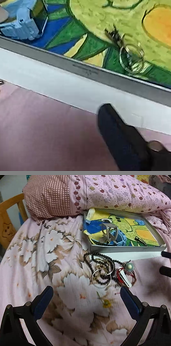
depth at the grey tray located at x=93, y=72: 0.164 m
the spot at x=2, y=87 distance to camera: 0.179 m
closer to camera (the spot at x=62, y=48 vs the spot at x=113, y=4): The spot at x=62, y=48
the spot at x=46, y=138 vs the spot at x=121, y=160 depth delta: 0.065 m
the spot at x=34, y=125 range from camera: 0.161 m
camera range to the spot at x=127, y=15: 0.222 m
